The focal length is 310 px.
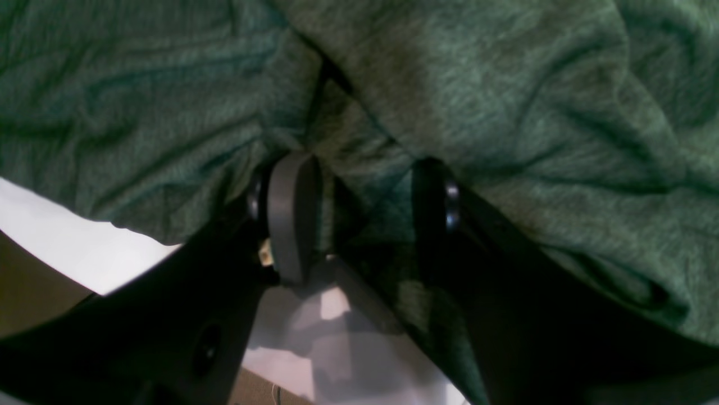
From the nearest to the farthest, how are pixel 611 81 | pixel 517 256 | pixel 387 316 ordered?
pixel 517 256 → pixel 611 81 → pixel 387 316

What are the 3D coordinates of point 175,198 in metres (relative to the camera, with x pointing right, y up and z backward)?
(-0.074, 0.002, -0.122)

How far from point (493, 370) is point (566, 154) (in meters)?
0.07

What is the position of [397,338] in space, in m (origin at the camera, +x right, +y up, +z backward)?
(0.017, -0.061, -0.138)

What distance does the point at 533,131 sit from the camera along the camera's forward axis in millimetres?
102

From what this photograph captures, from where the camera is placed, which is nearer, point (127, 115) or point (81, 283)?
point (127, 115)

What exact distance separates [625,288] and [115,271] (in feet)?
0.75

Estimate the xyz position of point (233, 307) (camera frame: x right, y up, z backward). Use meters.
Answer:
(-0.031, -0.025, -0.075)

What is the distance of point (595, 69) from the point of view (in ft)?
0.31

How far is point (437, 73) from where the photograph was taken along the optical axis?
95 millimetres

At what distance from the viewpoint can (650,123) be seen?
94mm

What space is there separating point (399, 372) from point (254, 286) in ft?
0.31

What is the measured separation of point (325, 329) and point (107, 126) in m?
0.13

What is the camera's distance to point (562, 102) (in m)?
0.10

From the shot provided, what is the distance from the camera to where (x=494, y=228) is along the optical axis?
76 millimetres

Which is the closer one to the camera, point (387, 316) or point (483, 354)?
point (483, 354)

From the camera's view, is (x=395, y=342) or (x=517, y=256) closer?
(x=517, y=256)

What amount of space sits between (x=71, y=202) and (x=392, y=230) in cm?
13.4

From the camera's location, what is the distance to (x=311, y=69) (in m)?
0.10

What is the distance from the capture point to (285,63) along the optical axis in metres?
0.10

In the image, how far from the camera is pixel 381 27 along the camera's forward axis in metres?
0.10

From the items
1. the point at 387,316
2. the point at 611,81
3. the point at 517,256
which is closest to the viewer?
the point at 517,256

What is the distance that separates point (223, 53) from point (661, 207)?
163 millimetres
